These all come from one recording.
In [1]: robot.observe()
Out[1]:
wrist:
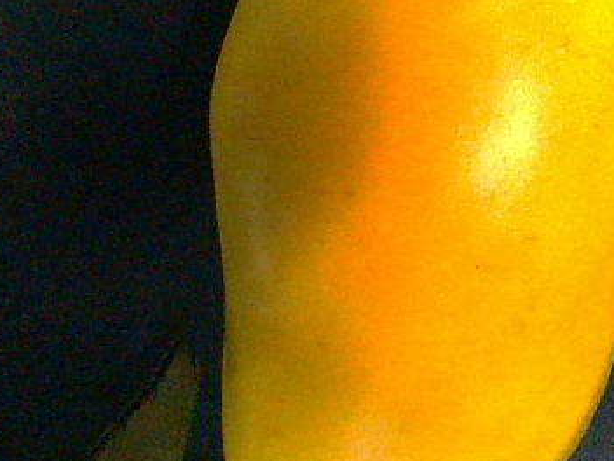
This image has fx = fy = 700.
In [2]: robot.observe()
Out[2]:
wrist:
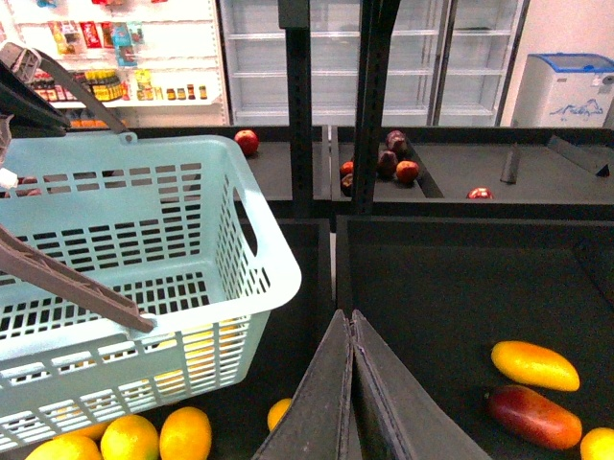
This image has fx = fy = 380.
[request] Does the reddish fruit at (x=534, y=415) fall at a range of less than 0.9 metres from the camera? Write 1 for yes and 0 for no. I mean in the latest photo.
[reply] 1
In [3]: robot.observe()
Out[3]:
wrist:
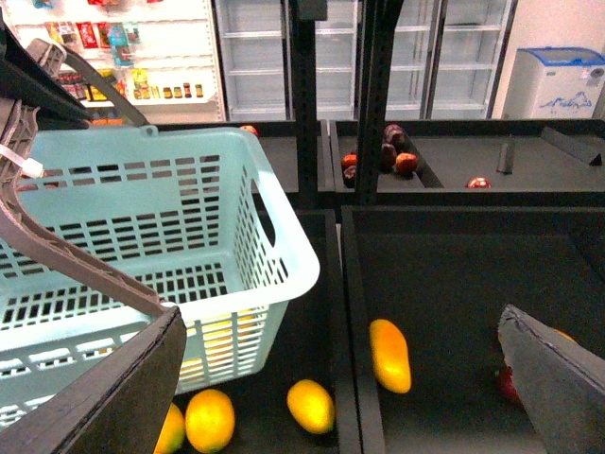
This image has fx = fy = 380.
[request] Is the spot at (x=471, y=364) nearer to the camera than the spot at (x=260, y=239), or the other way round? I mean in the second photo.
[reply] Looking at the spot at (x=260, y=239) and the spot at (x=471, y=364), what sits nearer the lens is the spot at (x=260, y=239).
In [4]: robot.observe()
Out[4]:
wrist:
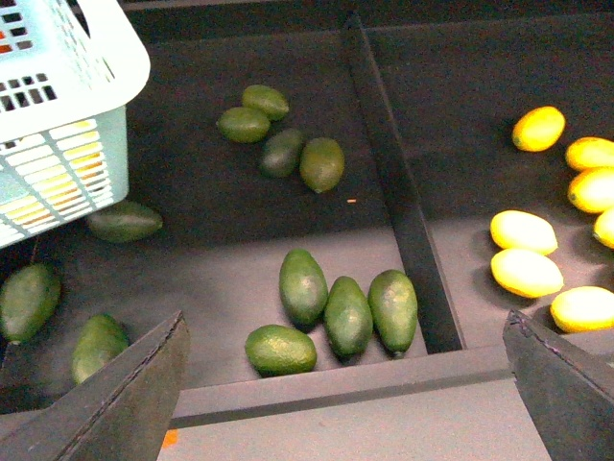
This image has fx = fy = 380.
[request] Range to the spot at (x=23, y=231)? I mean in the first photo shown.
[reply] Measured from the camera, the spot at (x=23, y=231) is 0.156 metres away.
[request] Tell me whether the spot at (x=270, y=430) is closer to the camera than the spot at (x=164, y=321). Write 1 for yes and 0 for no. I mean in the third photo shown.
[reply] 0
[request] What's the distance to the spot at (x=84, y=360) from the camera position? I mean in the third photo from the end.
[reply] By my estimate, the spot at (x=84, y=360) is 0.259 metres from the camera.
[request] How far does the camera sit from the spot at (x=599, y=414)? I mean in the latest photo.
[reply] The spot at (x=599, y=414) has a depth from the camera of 0.070 metres.
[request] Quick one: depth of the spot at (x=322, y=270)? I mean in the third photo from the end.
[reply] Relative to the camera, the spot at (x=322, y=270) sits at a depth of 0.734 metres.
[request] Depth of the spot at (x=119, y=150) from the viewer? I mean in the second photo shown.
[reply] The camera is separated from the spot at (x=119, y=150) by 0.438 metres.
